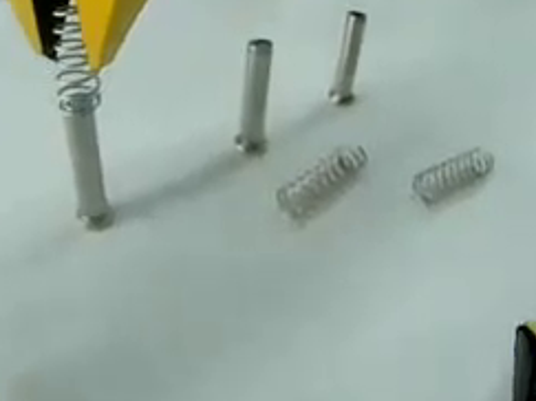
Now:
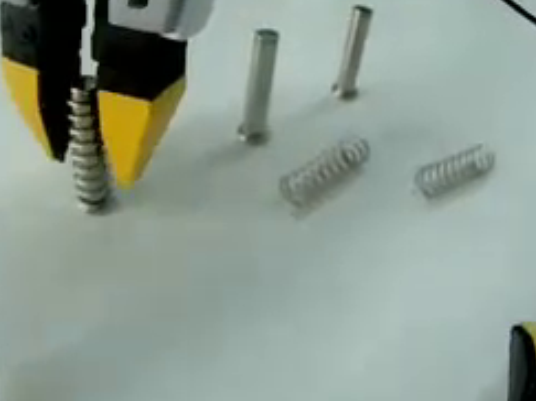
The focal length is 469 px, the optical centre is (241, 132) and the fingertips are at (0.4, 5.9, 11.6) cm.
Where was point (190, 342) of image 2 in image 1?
[191, 355]
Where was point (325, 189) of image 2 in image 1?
[322, 198]
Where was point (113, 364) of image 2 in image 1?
[115, 377]
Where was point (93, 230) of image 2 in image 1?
[92, 244]
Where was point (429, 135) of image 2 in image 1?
[426, 140]
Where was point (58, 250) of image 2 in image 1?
[57, 264]
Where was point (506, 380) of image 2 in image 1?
[510, 381]
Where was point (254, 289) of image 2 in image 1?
[253, 299]
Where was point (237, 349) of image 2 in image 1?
[237, 361]
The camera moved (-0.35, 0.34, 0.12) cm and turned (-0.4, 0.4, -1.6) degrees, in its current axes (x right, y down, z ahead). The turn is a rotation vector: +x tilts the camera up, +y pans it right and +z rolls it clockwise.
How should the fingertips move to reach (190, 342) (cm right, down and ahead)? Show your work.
Same point in image 1: (191, 355)
Lens distortion: too large to triangulate
Estimated depth ~ 14.4 cm
Right of the camera ~ -1.7 cm
Down from the camera ~ 7.0 cm
From the fingertips = (right, down, depth) - fingertips = (-1.7, 7.0, 14.4) - (0.4, 5.9, 11.6) = (-2.1, 1.1, 2.8) cm
Would the fingertips close on that exact spot? no
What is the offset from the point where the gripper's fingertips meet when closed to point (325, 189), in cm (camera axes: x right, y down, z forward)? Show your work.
Same point in image 1: (322, 198)
Lens distortion: small
Without the rotation = (322, 198) rotated by (0.4, -0.4, 1.6) degrees = (317, 197)
Parallax in x = 317 - 325 = -8 px, too small to triangulate
Estimated depth ~ 21.4 cm
Right of the camera = (x - centre x) * depth / focal length = (325 - 241) * 21.4 / 469 = 3.8 cm
Down from the camera = (y - centre y) * depth / focal length = (189 - 132) * 21.4 / 469 = 2.6 cm
From the fingertips = (right, down, depth) - fingertips = (3.8, 2.6, 21.4) - (0.4, 5.9, 11.6) = (3.4, -3.3, 9.8) cm
Would the fingertips close on that exact spot? no
